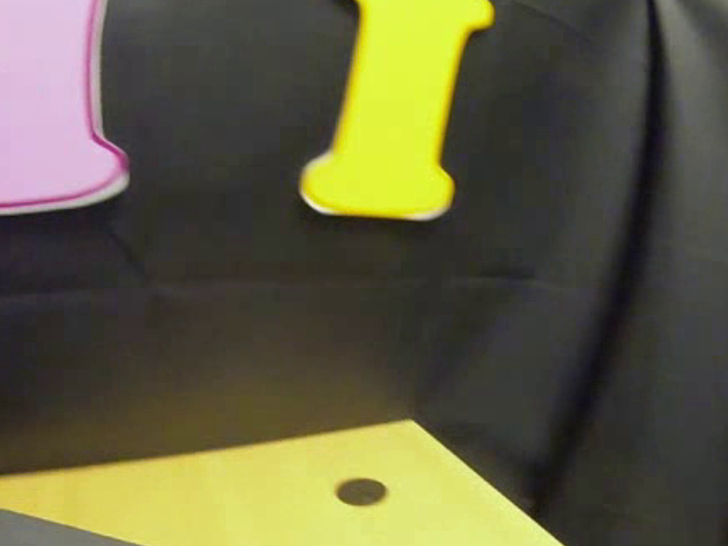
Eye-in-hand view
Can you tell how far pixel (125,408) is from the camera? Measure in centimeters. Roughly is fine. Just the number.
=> 49
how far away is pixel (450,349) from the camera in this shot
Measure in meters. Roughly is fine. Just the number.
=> 0.65
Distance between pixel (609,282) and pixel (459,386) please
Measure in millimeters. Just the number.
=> 254
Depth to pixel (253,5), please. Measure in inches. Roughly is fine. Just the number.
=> 16
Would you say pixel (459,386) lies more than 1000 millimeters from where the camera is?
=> No
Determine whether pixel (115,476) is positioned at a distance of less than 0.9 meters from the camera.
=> Yes
